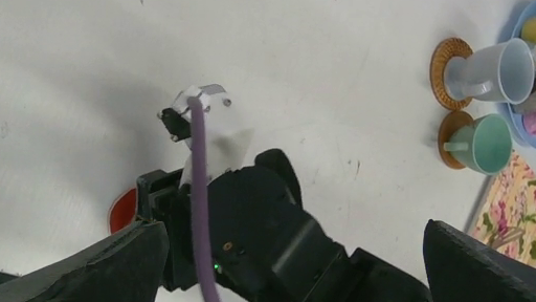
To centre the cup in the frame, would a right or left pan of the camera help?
right
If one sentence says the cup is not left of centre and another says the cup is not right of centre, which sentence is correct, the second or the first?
the first
